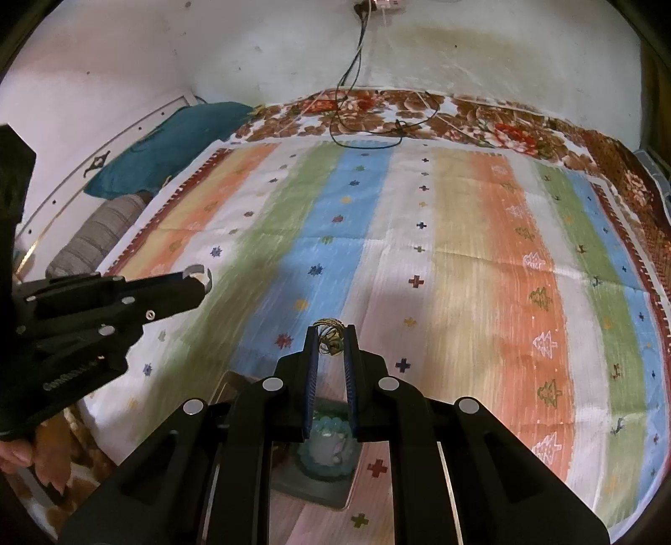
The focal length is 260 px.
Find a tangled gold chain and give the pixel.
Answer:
[330,336]

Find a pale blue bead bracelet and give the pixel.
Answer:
[329,449]

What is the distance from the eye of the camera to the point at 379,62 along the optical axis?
0.68 metres

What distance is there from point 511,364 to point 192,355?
1.298 ft

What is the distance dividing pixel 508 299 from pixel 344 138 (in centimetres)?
59.2

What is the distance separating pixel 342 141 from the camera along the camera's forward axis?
64.5 cm

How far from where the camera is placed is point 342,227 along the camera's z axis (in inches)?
16.46

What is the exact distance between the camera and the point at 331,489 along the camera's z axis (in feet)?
0.59

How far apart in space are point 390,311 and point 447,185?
31.1 centimetres

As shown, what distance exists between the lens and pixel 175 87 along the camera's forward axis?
82.6cm

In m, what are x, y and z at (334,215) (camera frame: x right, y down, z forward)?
(0.000, -0.102, 0.441)

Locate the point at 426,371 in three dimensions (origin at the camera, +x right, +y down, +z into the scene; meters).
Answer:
(0.098, 0.103, 0.249)

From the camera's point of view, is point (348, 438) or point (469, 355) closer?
point (348, 438)

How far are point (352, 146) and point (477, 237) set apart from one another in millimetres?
411

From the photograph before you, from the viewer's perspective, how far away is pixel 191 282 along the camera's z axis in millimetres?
127

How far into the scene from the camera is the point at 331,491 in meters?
0.18

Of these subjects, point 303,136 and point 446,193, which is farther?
point 303,136

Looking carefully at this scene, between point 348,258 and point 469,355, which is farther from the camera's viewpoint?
point 348,258

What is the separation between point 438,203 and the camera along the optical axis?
42.1cm
